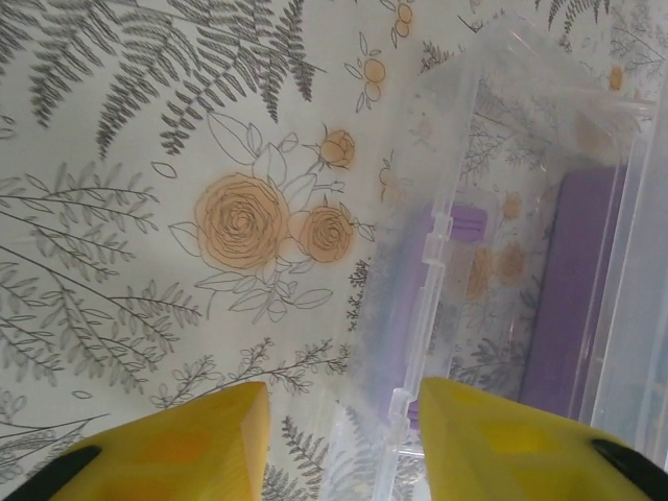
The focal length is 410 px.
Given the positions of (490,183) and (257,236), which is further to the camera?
(490,183)

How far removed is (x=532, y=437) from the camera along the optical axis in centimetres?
7.0

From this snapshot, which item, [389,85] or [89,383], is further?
[389,85]

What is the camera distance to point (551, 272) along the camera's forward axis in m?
0.293

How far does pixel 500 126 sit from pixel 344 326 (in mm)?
160

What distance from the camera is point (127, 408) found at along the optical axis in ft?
0.489

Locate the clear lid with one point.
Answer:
(501,188)

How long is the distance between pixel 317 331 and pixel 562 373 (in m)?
0.191

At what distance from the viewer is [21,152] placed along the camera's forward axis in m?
0.125

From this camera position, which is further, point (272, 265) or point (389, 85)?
point (389, 85)

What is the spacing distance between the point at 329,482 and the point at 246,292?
11.0cm

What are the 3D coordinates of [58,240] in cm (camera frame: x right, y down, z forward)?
(-9.2, -0.3, 13.3)

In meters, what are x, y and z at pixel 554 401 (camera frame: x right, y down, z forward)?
(0.150, 0.104, 0.279)

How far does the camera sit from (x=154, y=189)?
0.484 feet

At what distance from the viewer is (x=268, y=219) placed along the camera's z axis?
17.3 centimetres

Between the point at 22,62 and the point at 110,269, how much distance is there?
0.069 meters

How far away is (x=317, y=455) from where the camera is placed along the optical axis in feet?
0.651

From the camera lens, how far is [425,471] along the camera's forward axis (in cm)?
24.2
